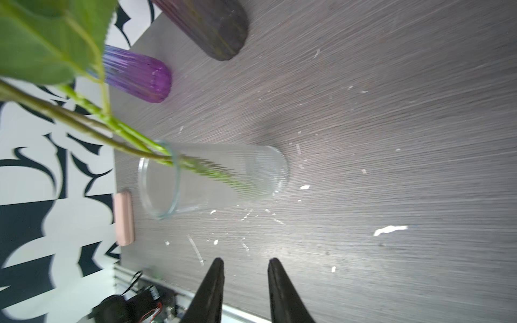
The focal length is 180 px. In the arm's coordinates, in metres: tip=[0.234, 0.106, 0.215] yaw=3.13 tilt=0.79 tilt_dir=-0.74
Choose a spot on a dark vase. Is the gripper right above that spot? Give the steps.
Dark vase: pixel (212, 21)
Going straight down, the gripper lands at: (339, 204)
Offset right in the image: about -0.160 m
Offset up in the image: about 0.259 m
Image right, in the arm's axes = (cos(yaw), sin(yaw)) = (cos(3.13), sin(3.13)) = (-1.000, 0.012)
Image up, in the arm's axes = (-sin(yaw), cos(yaw)) = (-0.012, -1.000)
Move = offset right * image right + offset up * image up = -0.160 * (-1.000, 0.012) + 0.259 * (-0.012, -1.000) = (0.157, -0.261) m
New position = tip + move = (0.234, 0.106) + (0.157, -0.261) = (0.391, -0.155) m
Distance to move = sqrt(0.157^2 + (-0.261)^2) = 0.305 m
Lined up (within 0.02 m)? 0.305 >= 0.02, so no
